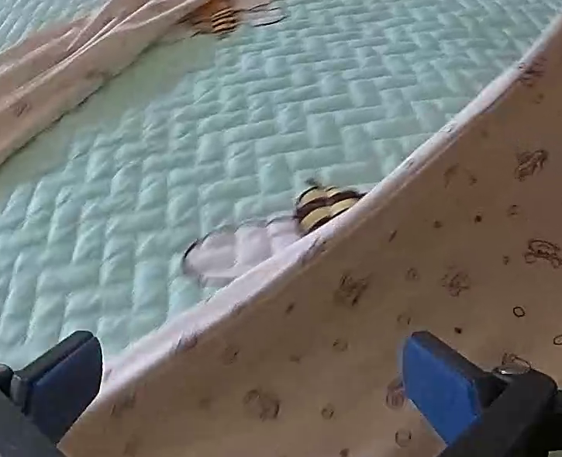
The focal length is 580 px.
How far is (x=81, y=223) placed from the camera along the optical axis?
0.892ft

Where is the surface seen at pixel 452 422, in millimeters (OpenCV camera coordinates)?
(38, 42, 118)

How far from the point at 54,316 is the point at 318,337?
0.362ft

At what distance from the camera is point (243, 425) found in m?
0.189

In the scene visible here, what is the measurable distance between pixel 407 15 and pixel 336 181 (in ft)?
0.665

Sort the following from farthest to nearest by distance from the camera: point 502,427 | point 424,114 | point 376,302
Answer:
1. point 424,114
2. point 376,302
3. point 502,427

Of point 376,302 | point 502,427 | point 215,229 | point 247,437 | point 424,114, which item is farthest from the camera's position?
point 424,114

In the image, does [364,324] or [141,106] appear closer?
[364,324]

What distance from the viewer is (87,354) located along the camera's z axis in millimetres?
131

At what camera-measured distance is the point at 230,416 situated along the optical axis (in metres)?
0.192

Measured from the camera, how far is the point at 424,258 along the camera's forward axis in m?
0.234

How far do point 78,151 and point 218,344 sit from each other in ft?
0.547

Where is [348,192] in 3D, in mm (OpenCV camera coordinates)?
(32, -17, 277)

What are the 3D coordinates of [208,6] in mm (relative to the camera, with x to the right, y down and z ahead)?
(-59, -181, 447)

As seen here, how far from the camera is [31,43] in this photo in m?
0.405

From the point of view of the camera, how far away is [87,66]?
365mm

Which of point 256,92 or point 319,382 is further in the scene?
point 256,92

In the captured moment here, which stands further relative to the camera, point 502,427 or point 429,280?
point 429,280

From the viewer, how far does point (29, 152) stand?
1.042ft

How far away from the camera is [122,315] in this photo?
9.06 inches

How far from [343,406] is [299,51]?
25.6 centimetres

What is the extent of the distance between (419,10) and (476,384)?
37.5 cm

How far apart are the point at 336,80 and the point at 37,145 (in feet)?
0.610
